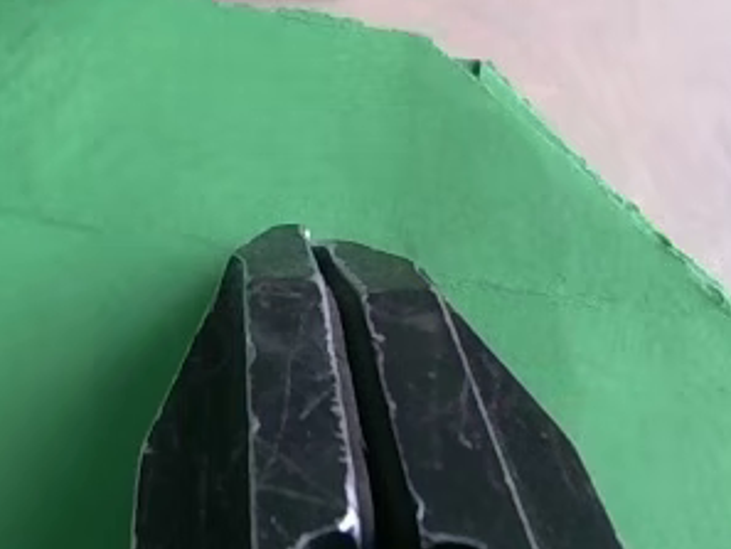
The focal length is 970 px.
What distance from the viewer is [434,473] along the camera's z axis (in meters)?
0.065

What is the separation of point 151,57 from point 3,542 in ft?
0.196

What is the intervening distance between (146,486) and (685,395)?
0.195ft

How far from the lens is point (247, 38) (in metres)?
0.121

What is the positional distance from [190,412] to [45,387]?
0.029 metres

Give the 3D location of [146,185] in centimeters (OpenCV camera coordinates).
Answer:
(-2.5, -1.0, 10.8)

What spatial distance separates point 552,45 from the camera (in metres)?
0.133

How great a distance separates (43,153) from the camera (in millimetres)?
108

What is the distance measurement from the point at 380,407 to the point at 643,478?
0.040 metres

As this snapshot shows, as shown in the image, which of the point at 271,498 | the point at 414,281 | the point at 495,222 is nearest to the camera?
the point at 271,498

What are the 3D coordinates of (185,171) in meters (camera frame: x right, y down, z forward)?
(-0.021, -0.012, 0.110)

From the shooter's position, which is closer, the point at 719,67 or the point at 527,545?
the point at 527,545

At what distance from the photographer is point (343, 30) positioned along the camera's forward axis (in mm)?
125

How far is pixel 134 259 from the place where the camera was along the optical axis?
0.104 m

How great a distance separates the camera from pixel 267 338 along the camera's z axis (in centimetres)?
7.4

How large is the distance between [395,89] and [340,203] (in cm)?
1.9

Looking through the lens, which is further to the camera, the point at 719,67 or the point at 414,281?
the point at 719,67

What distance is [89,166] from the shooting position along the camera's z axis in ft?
0.355

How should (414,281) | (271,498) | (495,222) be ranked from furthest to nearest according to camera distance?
(495,222), (414,281), (271,498)

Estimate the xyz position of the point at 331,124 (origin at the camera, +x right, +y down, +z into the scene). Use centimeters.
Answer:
(-0.4, -1.8, 11.8)

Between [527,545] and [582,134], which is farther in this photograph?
[582,134]

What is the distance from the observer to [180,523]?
0.210ft

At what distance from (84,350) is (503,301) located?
0.146 ft
